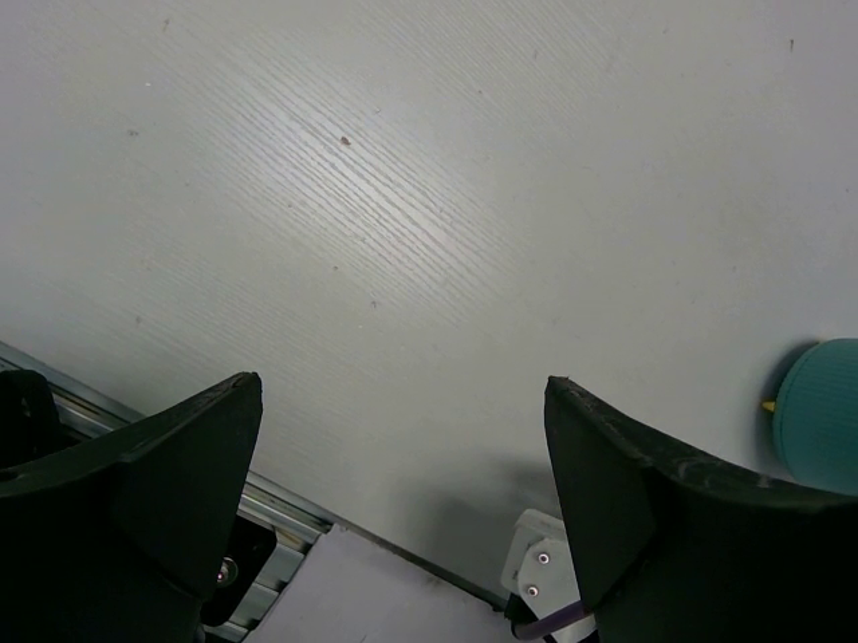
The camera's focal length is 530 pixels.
**How far is the teal round divided container at (814,418) from my fingertips? [centimeters]**
~44.8 centimetres.

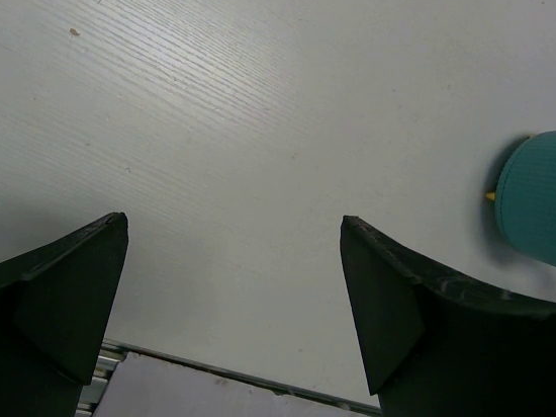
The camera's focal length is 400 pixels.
**How far is the teal container at (535,201) from my fingertips? [centimeters]**
~37.4 centimetres.

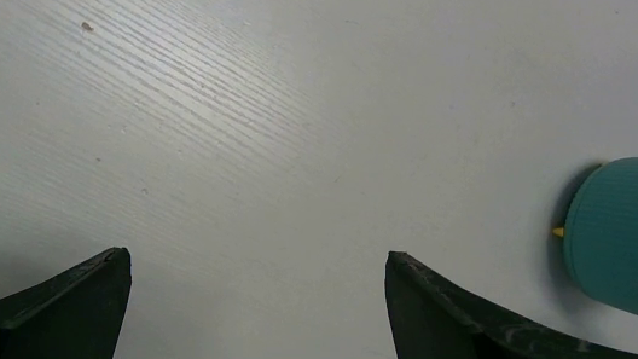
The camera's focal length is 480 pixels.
**How far is the teal round divided container at (615,226) from my fingertips? [centimeters]**
~38.6 centimetres.

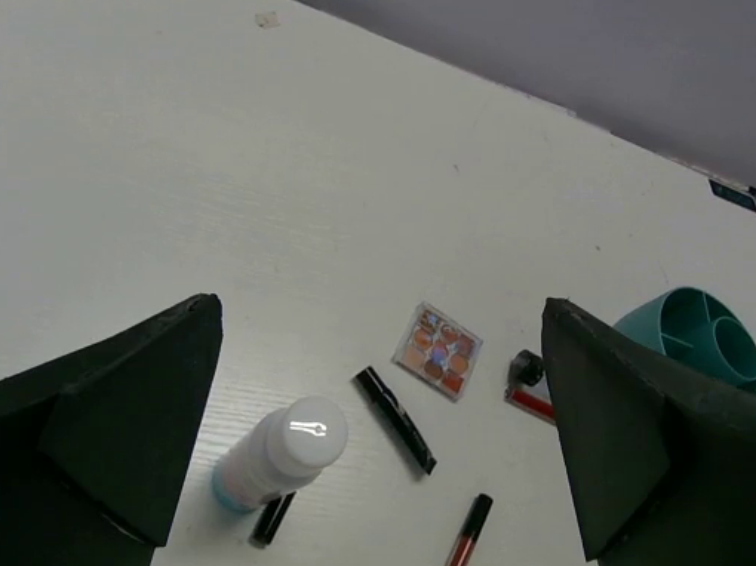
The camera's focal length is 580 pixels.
**How far is the palette at (438,348) from my fingertips? [centimeters]**
~39.2 centimetres.

